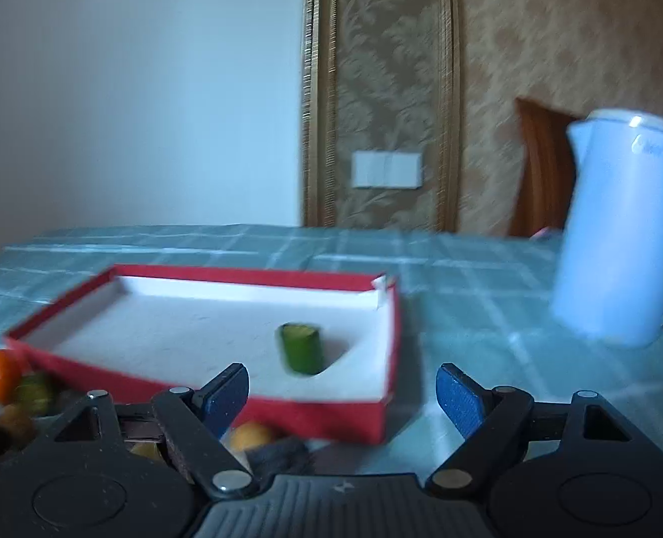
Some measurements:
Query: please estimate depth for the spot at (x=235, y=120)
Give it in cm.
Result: About 89.0 cm.
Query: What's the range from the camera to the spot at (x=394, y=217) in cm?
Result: About 95.1 cm.
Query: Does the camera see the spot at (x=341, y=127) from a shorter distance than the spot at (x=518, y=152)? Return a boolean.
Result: True
